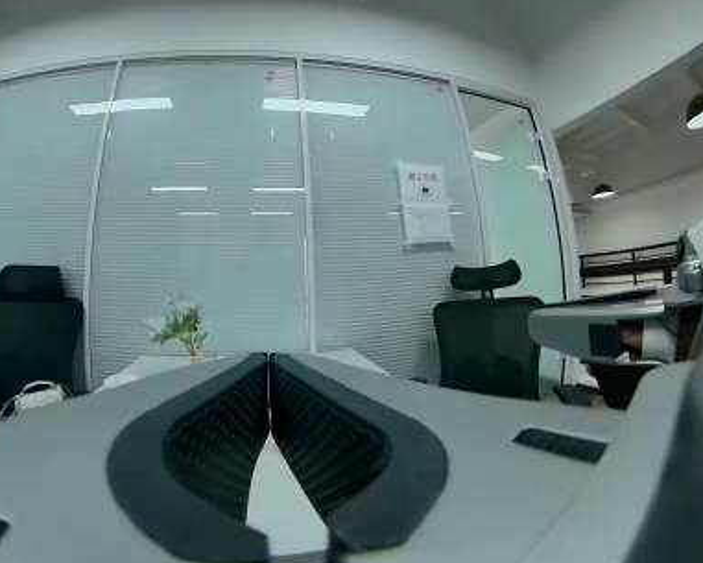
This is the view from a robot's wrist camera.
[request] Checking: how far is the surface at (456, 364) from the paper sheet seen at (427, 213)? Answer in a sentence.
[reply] They're about 80 cm apart.
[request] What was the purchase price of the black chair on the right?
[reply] The price of the chair cannot be determined from the photo.
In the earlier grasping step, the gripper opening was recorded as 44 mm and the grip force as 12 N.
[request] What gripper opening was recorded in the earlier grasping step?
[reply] 44 mm
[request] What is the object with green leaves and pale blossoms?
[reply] It is a small flowering plant or flower arrangement.
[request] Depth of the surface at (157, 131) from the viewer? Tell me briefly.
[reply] Close to 103 cm.
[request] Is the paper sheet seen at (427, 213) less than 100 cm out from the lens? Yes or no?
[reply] no
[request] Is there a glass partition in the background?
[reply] Yes, a glass partition stands in the background.
